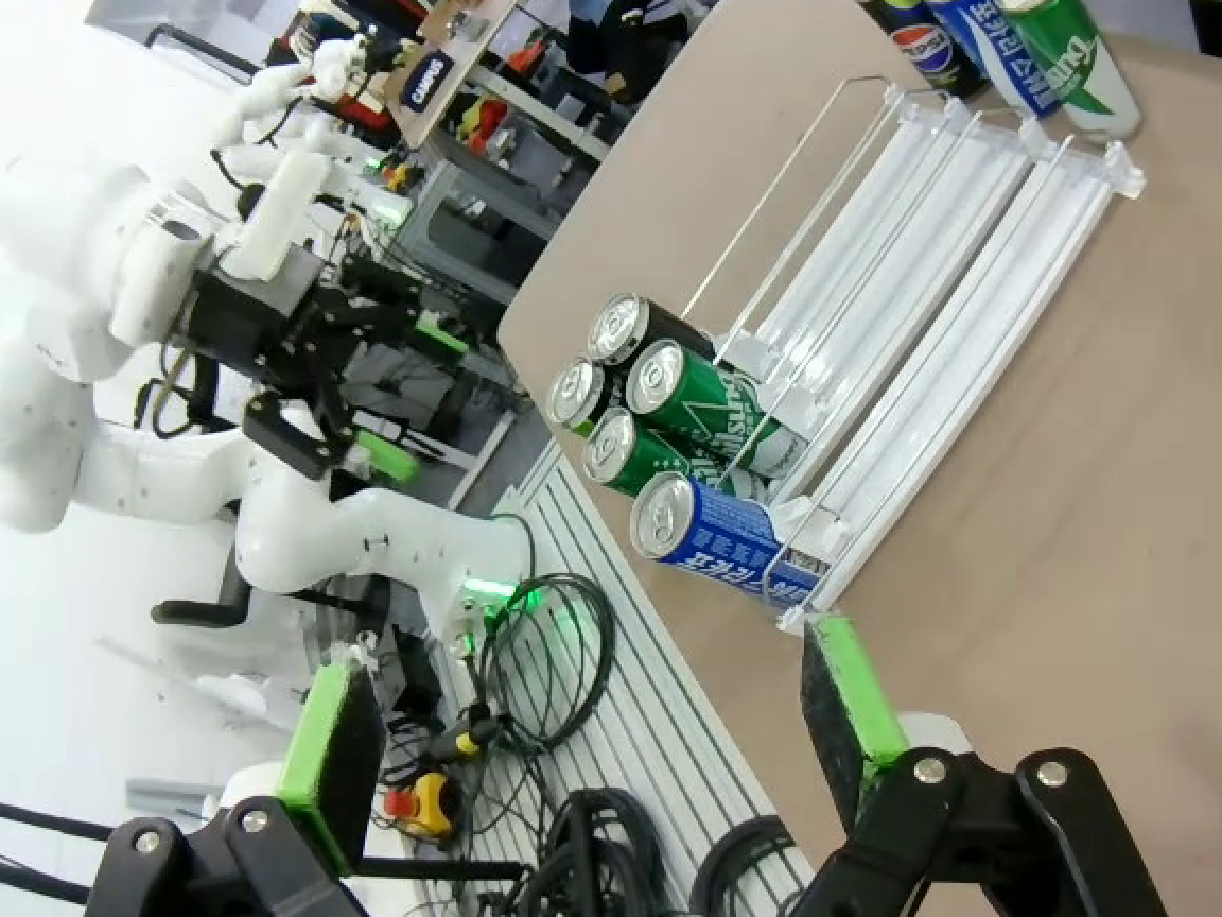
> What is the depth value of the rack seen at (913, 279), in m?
about 0.527 m
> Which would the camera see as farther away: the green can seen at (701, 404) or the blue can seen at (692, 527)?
the green can
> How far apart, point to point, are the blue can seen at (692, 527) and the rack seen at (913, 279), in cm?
about 26.1 cm
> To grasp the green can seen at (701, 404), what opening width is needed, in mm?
about 54 mm
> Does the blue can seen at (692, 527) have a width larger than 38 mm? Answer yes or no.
yes
